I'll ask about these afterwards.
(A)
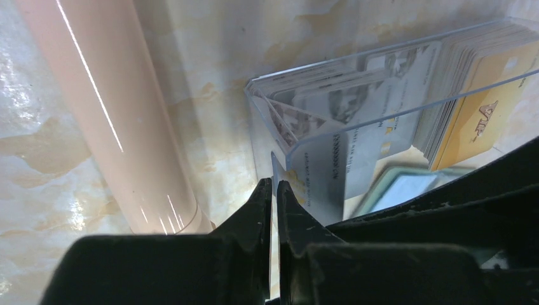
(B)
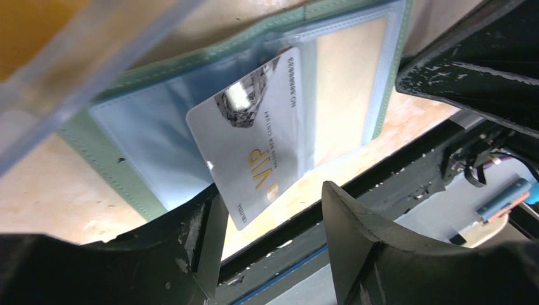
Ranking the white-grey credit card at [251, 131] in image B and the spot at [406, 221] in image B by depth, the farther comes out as the spot at [406, 221] in image B.
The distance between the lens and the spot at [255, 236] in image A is 7.5 cm.
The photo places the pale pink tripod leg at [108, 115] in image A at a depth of 9.8 cm.
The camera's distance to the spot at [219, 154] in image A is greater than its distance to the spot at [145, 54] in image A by 6.9 cm.
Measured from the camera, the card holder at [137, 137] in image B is 11.6 cm away.
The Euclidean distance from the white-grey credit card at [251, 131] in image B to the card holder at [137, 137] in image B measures 4.9 cm.
